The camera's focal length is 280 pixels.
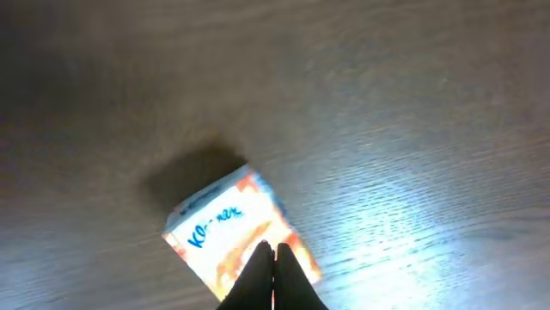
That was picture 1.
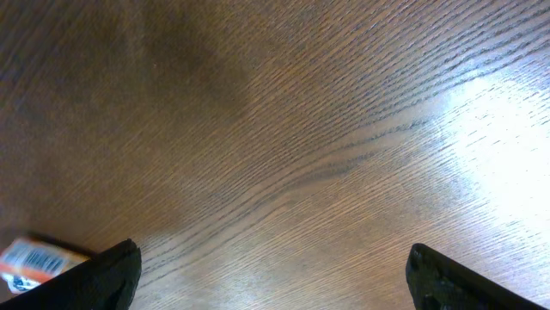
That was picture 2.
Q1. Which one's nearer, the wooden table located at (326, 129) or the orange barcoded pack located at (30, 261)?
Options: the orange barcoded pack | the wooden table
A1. the wooden table

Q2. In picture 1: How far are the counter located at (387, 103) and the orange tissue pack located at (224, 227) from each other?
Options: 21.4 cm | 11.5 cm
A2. 11.5 cm

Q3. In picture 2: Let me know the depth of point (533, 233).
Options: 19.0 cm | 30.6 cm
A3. 19.0 cm

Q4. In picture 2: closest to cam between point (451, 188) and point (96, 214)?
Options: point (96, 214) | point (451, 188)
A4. point (451, 188)

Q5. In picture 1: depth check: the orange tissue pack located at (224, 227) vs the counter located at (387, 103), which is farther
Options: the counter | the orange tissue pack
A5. the counter

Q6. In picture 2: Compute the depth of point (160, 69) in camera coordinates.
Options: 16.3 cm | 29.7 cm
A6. 16.3 cm

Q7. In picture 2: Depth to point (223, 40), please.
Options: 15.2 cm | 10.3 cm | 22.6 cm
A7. 15.2 cm

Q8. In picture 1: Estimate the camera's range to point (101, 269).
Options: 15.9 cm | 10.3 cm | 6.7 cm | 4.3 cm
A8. 15.9 cm

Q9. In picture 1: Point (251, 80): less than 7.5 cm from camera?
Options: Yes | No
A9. No

